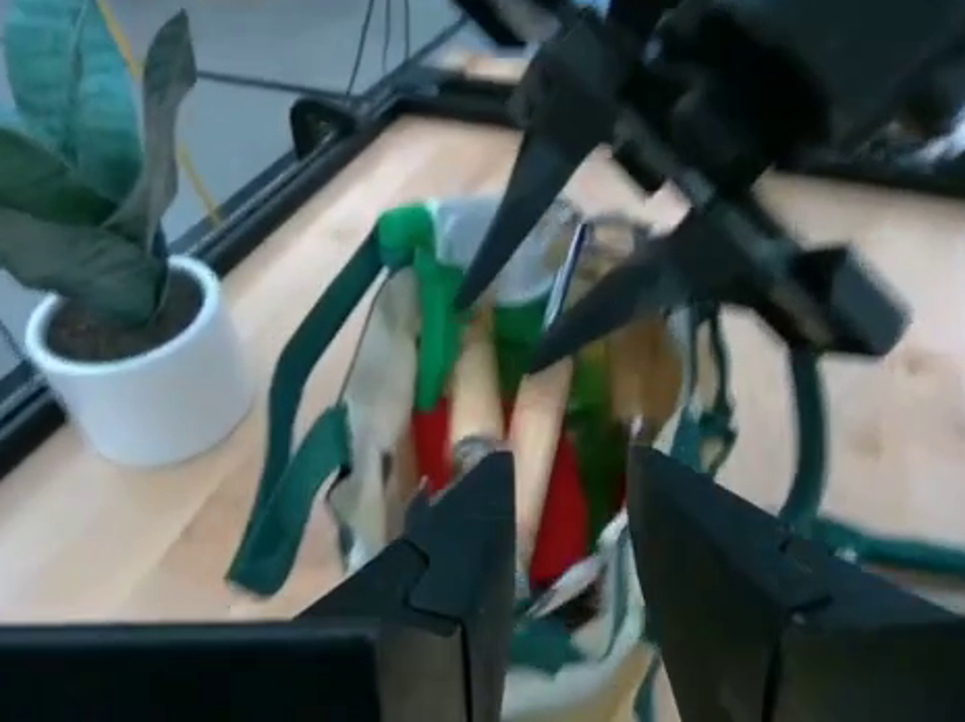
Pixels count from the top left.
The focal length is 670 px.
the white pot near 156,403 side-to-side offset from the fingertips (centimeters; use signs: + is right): -18.2
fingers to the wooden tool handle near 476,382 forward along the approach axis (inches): 4.3
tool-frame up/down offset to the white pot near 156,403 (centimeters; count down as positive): 8.0
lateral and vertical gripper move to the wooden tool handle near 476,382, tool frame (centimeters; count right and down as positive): [-1.9, 2.9]
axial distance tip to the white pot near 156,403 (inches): 8.1
